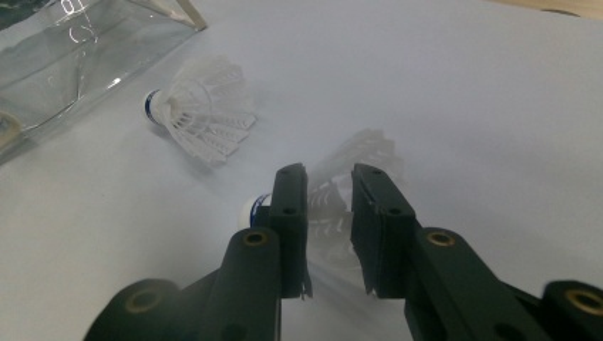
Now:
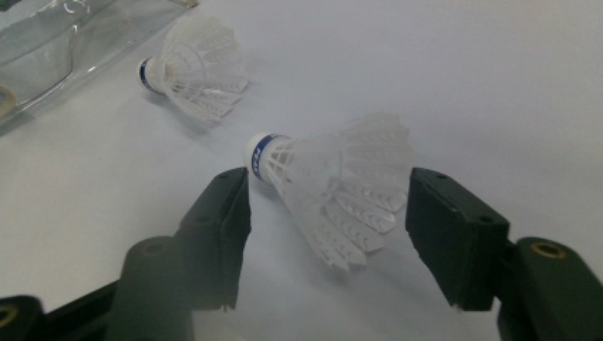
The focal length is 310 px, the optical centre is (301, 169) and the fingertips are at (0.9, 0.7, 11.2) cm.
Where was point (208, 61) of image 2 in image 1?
[215, 96]
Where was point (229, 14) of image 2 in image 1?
[238, 41]
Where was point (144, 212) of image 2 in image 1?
[146, 257]
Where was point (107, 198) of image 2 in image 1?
[109, 239]
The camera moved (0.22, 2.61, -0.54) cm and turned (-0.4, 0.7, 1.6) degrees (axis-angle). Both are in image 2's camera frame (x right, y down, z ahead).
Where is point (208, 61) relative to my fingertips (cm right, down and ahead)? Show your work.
Same point in image 1: (215, 96)
Lens distortion: small
Without the rotation = (215, 96) rotated by (0.4, -0.7, -1.6) degrees = (209, 96)
Shift in y = 96 - 61 = 35 px
Pixels from centre = 96 - 169 = -73 px
Depth = (focal length * move down - pixels from centre * move ahead) / shift = (310 * 2.61 - (-73) * (-0.54)) / 35 = (809.1 - 39.42) / 35 = 769.68 / 35 = 22.0 cm
Right of the camera = (x - centre x) * depth / focal length = (208 - 301) * 22.0 / 310 = -6.6 cm
Down from the camera = (y - centre y) * depth / focal length = (61 - 169) * 22.0 / 310 = -7.7 cm
From the fingertips = (right, down, depth) - fingertips = (-6.6, -7.7, 22.0) - (0.9, 0.7, 11.2) = (-7.5, -8.4, 10.8) cm
If I closed now, would that point be between the fingertips? no
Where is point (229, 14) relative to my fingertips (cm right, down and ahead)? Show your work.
Same point in image 1: (238, 41)
Lens distortion: small
Without the rotation = (238, 41) rotated by (0.4, -0.7, -1.6) degrees = (230, 40)
Shift in y = 40 - 14 = 26 px
Pixels from centre = 40 - 169 = -129 px
Depth = (focal length * move down - pixels from centre * move ahead) / shift = (310 * 2.61 - (-129) * (-0.54)) / 26 = (809.1 - 69.66) / 26 = 739.44 / 26 = 28.4 cm
Right of the camera = (x - centre x) * depth / focal length = (229 - 301) * 28.4 / 310 = -6.6 cm
Down from the camera = (y - centre y) * depth / focal length = (14 - 169) * 28.4 / 310 = -14.2 cm
From the fingertips = (right, down, depth) - fingertips = (-6.6, -14.2, 28.4) - (0.9, 0.7, 11.2) = (-7.5, -14.9, 17.2) cm
If I closed now, would that point be between the fingertips? no
